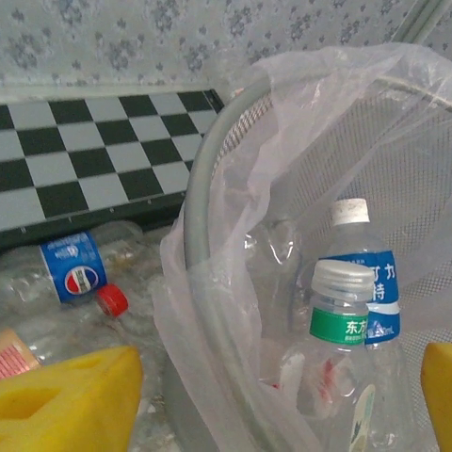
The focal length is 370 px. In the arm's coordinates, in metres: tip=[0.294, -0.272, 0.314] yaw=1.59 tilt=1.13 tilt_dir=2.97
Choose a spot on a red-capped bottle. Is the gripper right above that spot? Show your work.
Red-capped bottle: at (110, 299)
Going straight down, the gripper lands at: (258, 382)
Offset right in the picture ≈ -0.066 m
Offset up in the picture ≈ 0.119 m
Picture right, in the arm's axes = (cos(yaw), sin(yaw)) = (cos(1.59), sin(1.59)) = (-0.019, 1.000)
Picture up, in the arm's axes = (-sin(yaw), cos(yaw)) = (-1.000, -0.019)
Move = offset right × picture right + offset up × picture up = -0.066 × (-0.019, 1.000) + 0.119 × (-1.000, -0.019) = (-0.118, -0.068) m
Target = tip + move = (0.294, -0.272) + (-0.118, -0.068) = (0.176, -0.340) m
Distance to move = √((-0.118)² + (-0.068)²) = 0.136 m
Lined up (within 0.02 m)? 0.136 ≥ 0.02, so no
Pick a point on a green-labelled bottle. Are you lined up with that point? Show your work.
Green-labelled bottle: at (344, 315)
Going straight down, the gripper lands at: (258, 382)
Offset right in the picture ≈ 0.083 m
Offset up in the picture ≈ 0.068 m
Picture right, in the arm's axes = (cos(yaw), sin(yaw)) = (cos(1.59), sin(1.59)) = (-0.019, 1.000)
Picture up, in the arm's axes = (-sin(yaw), cos(yaw)) = (-1.000, -0.019)
Move = offset right × picture right + offset up × picture up = 0.083 × (-0.019, 1.000) + 0.068 × (-1.000, -0.019) = (-0.070, 0.082) m
Target = tip + move = (0.294, -0.272) + (-0.070, 0.082) = (0.224, -0.190) m
Distance to move = √((-0.070)² + 0.082²) = 0.108 m
Lined up (within 0.02 m)? 0.108 ≥ 0.02, so no
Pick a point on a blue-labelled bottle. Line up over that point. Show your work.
Blue-labelled bottle: at (384, 293)
Going straight down, the gripper lands at: (258, 382)
Offset right in the picture ≈ 0.132 m
Offset up in the picture ≈ 0.101 m
Picture right, in the arm's axes = (cos(yaw), sin(yaw)) = (cos(1.59), sin(1.59)) = (-0.019, 1.000)
Picture up, in the arm's axes = (-sin(yaw), cos(yaw)) = (-1.000, -0.019)
Move = offset right × picture right + offset up × picture up = 0.132 × (-0.019, 1.000) + 0.101 × (-1.000, -0.019) = (-0.104, 0.130) m
Target = tip + move = (0.294, -0.272) + (-0.104, 0.130) = (0.190, -0.142) m
Distance to move = √((-0.104)² + 0.130²) = 0.166 m
Lined up already (within 0.02 m)? 0.166 ≥ 0.02, so no
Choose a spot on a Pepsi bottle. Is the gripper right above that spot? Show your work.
Pepsi bottle: at (72, 268)
Going straight down, the gripper lands at: (258, 382)
Offset right in the picture ≈ -0.101 m
Offset up in the picture ≈ 0.135 m
Picture right, in the arm's axes = (cos(yaw), sin(yaw)) = (cos(1.59), sin(1.59)) = (-0.019, 1.000)
Picture up, in the arm's axes = (-sin(yaw), cos(yaw)) = (-1.000, -0.019)
Move = offset right × picture right + offset up × picture up = -0.101 × (-0.019, 1.000) + 0.135 × (-1.000, -0.019) = (-0.133, -0.104) m
Target = tip + move = (0.294, -0.272) + (-0.133, -0.104) = (0.161, -0.376) m
Distance to move = √((-0.133)² + (-0.104)²) = 0.169 m
Lined up (within 0.02 m)? 0.169 ≥ 0.02, so no
